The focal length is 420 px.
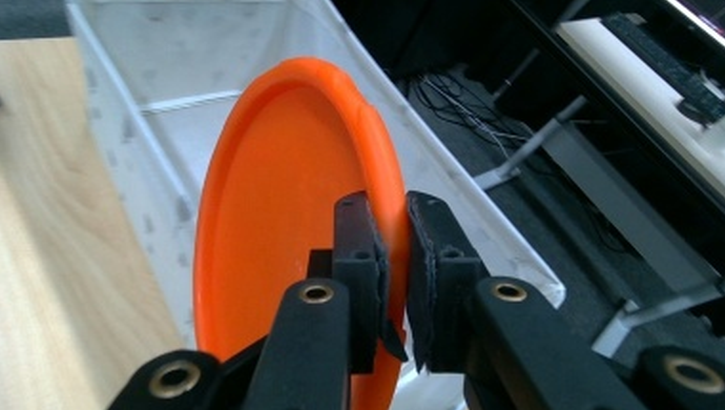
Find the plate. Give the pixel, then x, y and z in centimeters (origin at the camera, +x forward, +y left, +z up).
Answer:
(285, 254), at (20.0, 3.7, -2.4)

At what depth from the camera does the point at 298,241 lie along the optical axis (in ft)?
0.631

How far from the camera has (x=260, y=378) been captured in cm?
5.4

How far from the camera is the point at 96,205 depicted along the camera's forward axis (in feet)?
1.459

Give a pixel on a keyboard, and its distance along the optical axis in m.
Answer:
(676,73), 1.159 m

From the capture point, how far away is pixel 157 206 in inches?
12.40

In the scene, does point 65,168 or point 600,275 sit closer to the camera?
point 65,168

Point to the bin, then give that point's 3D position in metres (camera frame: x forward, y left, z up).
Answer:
(144,159), at (0.310, 0.166, 0.035)

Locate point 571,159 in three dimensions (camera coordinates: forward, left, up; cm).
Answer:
(155.4, -77.9, 17.1)

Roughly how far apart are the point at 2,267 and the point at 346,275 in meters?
0.454

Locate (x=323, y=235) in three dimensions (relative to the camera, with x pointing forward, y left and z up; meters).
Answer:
(0.179, 0.017, -0.013)

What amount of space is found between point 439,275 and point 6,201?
50.2cm

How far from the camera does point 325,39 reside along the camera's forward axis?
52.4 centimetres

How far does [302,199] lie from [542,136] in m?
1.596

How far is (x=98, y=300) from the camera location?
0.399 m

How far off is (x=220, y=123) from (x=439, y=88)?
5.211 feet

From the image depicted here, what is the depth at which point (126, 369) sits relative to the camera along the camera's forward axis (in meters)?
0.381

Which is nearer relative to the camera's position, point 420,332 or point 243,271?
point 420,332

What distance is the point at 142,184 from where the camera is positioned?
33.2 centimetres

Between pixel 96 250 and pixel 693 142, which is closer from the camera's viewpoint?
pixel 96 250
